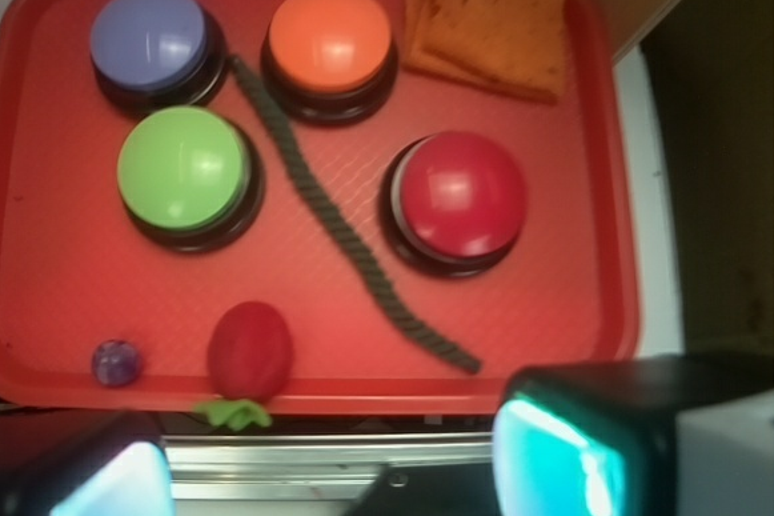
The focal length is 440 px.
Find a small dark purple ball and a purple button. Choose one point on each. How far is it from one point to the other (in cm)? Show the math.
Small dark purple ball: pixel (115, 363), depth ≈ 23.3 cm
Purple button: pixel (148, 38), depth ≈ 25.3 cm
Gap in the image plane ≈ 18.9 cm
Depth gap = 25.3 - 23.3 = 2.0 cm
Distance = sqrt(gap in the image plane^2 + depth gap^2) = sqrt(18.9^2 + 2.0^2) = 19.0 cm
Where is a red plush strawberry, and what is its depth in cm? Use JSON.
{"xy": [249, 351], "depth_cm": 22.3}
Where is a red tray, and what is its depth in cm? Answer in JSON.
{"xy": [25, 287], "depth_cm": 26.0}
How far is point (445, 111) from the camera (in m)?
0.282
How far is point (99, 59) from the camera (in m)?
0.254
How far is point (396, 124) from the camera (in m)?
0.279
